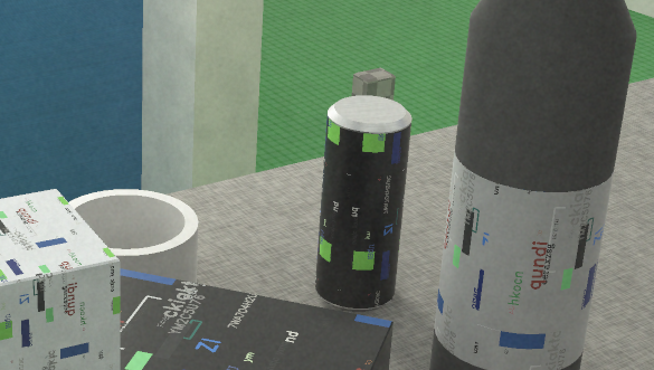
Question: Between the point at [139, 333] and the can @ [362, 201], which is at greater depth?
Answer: The farther one is the can @ [362, 201].

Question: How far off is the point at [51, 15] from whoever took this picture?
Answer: I'd say 2205 mm.

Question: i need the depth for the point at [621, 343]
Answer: I'd estimate 933 mm.

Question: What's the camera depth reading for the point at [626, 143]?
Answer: The point at [626, 143] sits about 1223 mm away.

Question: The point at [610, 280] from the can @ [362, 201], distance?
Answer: Around 209 mm, point to point.

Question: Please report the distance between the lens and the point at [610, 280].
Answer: The depth is 1008 mm.

